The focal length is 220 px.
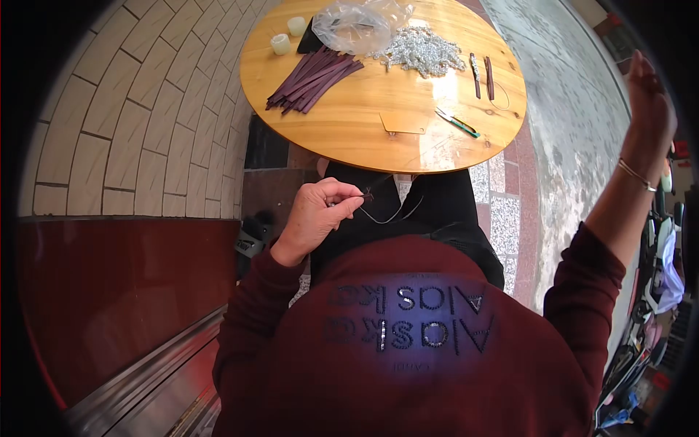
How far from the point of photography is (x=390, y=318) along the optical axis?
0.207m

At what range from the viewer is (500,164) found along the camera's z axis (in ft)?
2.975

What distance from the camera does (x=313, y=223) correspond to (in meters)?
0.258

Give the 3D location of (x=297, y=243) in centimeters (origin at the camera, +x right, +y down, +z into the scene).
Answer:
(-7.3, 0.3, 25.6)

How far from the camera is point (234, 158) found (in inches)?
30.99

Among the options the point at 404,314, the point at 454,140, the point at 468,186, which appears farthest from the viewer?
the point at 468,186

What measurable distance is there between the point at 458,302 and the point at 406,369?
0.276 feet

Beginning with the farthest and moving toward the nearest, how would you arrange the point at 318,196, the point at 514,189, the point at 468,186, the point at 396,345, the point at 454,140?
the point at 514,189 > the point at 468,186 > the point at 454,140 > the point at 318,196 > the point at 396,345

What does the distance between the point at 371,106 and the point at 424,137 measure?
0.117m

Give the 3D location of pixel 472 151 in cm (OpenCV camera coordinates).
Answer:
(23.0, -18.2, 38.6)

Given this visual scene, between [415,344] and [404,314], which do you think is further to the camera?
[404,314]

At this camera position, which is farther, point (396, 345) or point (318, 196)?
point (318, 196)

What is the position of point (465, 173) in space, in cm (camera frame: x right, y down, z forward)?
(25.7, -16.3, 48.2)

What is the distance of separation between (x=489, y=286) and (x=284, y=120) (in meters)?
0.435

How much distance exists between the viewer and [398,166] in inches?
15.23

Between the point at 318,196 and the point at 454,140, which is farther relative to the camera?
the point at 454,140

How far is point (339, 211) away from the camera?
271mm

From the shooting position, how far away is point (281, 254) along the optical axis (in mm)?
259

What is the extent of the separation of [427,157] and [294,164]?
2.172 feet

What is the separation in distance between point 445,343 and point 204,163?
0.800 metres

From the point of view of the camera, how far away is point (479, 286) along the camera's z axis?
21.0 cm

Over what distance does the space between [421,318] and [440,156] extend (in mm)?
310

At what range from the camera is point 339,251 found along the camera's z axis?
1.179 ft
